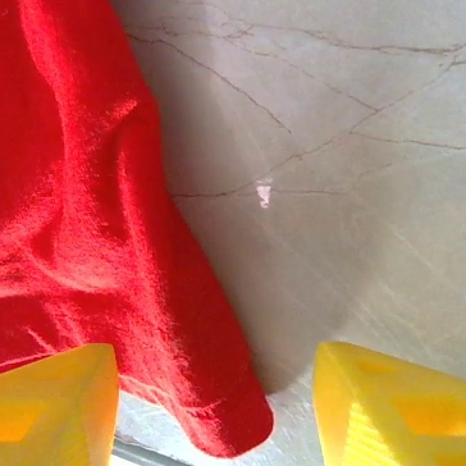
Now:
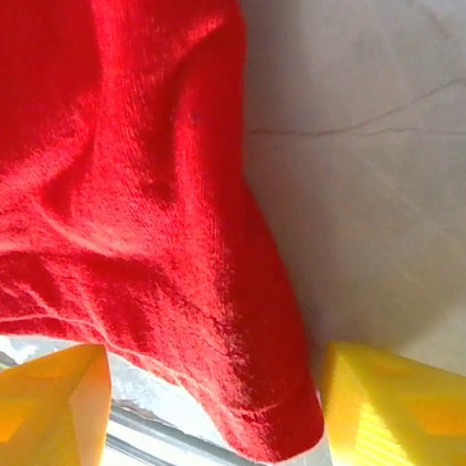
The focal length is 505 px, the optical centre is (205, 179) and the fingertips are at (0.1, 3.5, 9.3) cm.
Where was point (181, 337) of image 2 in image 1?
[145, 352]
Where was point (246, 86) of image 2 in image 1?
[166, 162]
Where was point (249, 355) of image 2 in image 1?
[189, 357]
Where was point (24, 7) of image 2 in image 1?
[7, 99]
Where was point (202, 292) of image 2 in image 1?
[150, 308]
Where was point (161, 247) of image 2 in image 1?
[126, 278]
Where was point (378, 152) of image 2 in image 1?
[256, 207]
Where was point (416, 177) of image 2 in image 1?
[283, 223]
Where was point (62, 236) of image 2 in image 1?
[52, 279]
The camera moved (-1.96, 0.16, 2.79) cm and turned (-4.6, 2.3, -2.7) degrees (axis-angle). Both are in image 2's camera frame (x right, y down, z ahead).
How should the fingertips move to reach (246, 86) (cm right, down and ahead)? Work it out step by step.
Same point in image 1: (166, 162)
Lens distortion: small
Corrected for the turn = (166, 162) rotated by (4.6, -2.3, 2.7) degrees = (147, 119)
Disparity in x = 147 - 246 = -99 px
Pixels from centre = 147 - 205 = -58 px
Depth = (focal length * move right - pixels from centre * move ahead) / disparity = (505 * (-1.96) - (-58) * 2.79) / (-99) = (-989.8 - (-161.82)) / (-99) = -827.98 / (-99) = 8.4 cm
Right of the camera = (x - centre x) * depth / focal length = (246 - 205) * 8.4 / 505 = 0.7 cm
Down from the camera = (y - centre y) * depth / focal length = (86 - 179) * 8.4 / 505 = -1.5 cm
Offset = (right, down, depth) - fingertips = (0.7, -1.5, 8.4) - (0.1, 3.5, 9.3) = (0.6, -5.0, -0.9) cm
Between the fingers? no
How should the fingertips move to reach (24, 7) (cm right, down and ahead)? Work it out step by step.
Same point in image 1: (7, 99)
Lens distortion: small
Corrected for the turn = (7, 99) rotated by (4.6, -2.3, 2.7) degrees = (-15, 45)
Disparity in x = -15 - 24 = -39 px
Pixels from centre = -15 - 205 = -220 px
Depth = (focal length * move right - pixels from centre * move ahead) / disparity = (505 * (-1.96) - (-220) * 2.79) / (-39) = (-989.8 - (-613.8)) / (-39) = -376 / (-39) = 9.6 cm
Right of the camera = (x - centre x) * depth / focal length = (24 - 205) * 9.6 / 505 = -3.4 cm
Down from the camera = (y - centre y) * depth / focal length = (7 - 179) * 9.6 / 505 = -3.3 cm
Offset = (right, down, depth) - fingertips = (-3.4, -3.3, 9.6) - (0.1, 3.5, 9.3) = (-3.5, -6.8, 0.3) cm
Between the fingers? no
